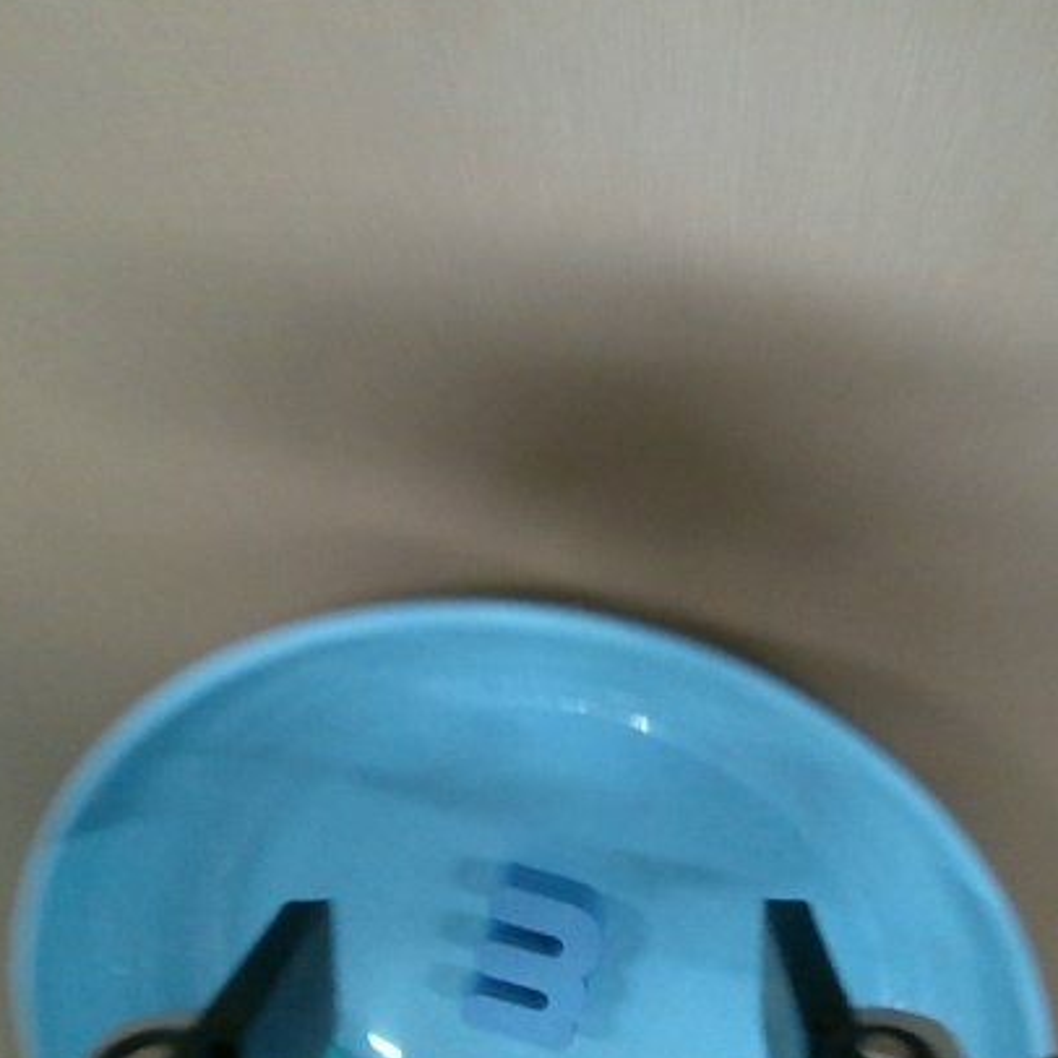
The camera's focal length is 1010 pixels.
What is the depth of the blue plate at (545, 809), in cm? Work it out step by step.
Actual size ~ 17.8 cm
Edge pixels: (22, 888), (999, 888)
Apparent size = 999 - 22 = 977 px
Depth = focal length * actual size / apparent size = 1010 * 17.8 / 977 = 18.4 cm
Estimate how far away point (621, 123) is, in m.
0.16
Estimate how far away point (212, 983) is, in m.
0.21
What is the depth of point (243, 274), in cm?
17.2
